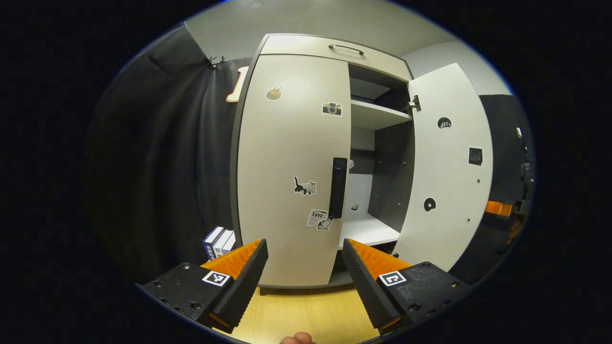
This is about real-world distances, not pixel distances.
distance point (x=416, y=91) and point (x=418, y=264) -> 52.8 cm
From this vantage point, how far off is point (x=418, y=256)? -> 29.6 cm
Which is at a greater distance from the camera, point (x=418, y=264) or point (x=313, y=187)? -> point (x=313, y=187)
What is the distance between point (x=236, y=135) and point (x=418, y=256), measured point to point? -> 60.8 cm
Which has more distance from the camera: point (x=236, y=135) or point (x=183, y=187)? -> point (x=183, y=187)
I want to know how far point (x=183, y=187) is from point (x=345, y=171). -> 73.0 cm
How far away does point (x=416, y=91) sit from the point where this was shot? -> 32.3 cm
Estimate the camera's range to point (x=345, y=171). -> 30.4 cm
